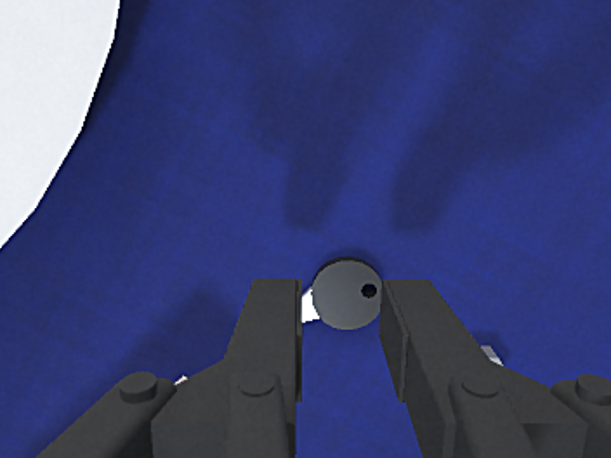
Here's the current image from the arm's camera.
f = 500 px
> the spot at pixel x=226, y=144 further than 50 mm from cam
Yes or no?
Yes
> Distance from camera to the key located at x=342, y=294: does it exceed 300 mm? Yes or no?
No
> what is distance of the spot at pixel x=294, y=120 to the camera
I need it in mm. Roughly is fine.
123
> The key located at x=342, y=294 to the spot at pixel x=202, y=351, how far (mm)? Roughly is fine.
43
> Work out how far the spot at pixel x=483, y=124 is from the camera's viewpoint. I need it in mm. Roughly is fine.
122
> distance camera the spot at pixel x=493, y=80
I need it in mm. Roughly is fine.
119
